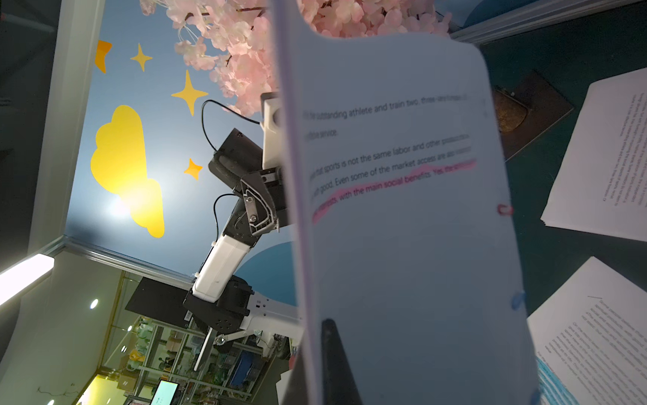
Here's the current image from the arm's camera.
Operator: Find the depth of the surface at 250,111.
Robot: 414 mm.
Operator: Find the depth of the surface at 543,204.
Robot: 408 mm.
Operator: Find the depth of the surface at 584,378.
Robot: 306 mm.
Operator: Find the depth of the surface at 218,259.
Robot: 480 mm.
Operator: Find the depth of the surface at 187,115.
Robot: 729 mm.
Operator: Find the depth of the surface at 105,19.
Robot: 630 mm.
